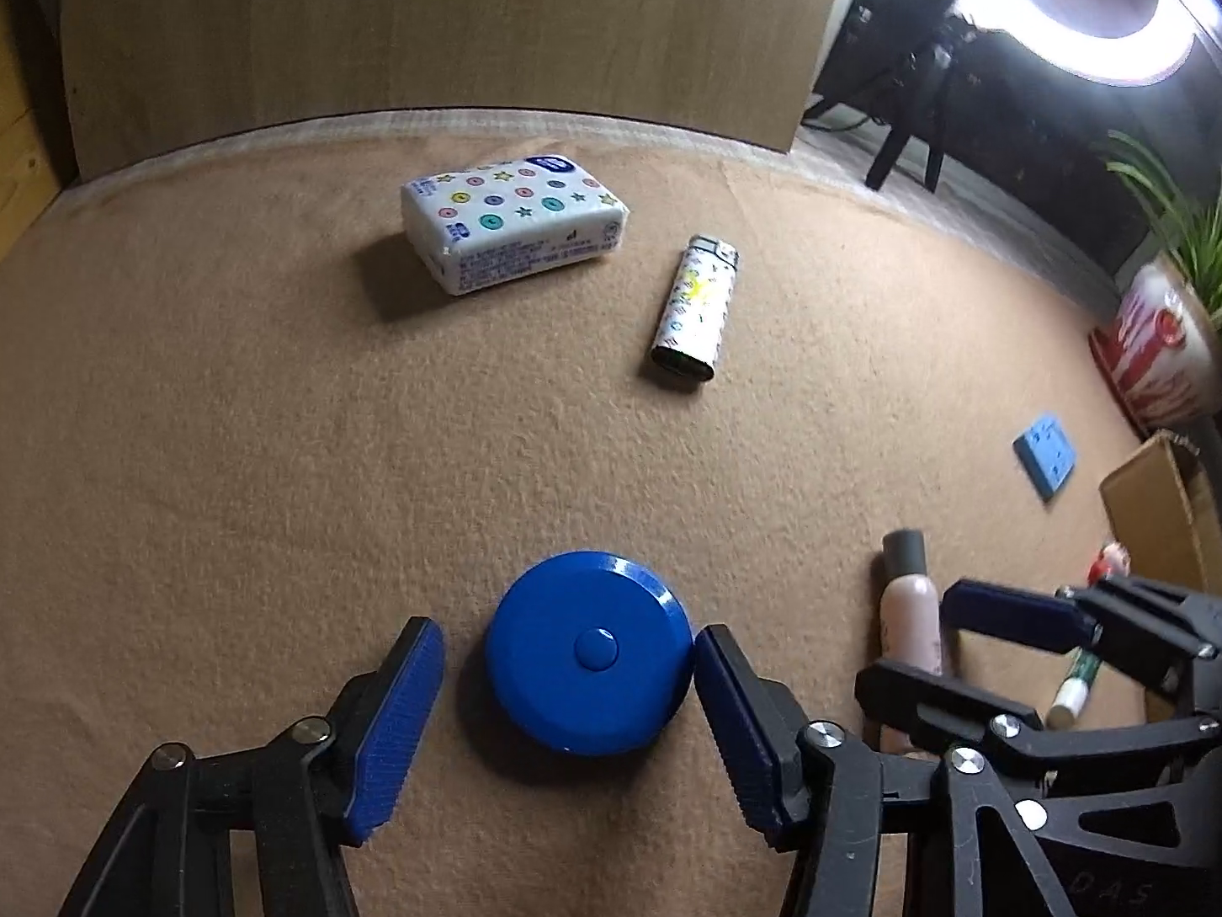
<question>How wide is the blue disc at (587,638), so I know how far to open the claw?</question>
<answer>~4.6 cm</answer>
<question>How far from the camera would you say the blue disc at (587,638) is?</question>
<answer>~11.0 cm</answer>
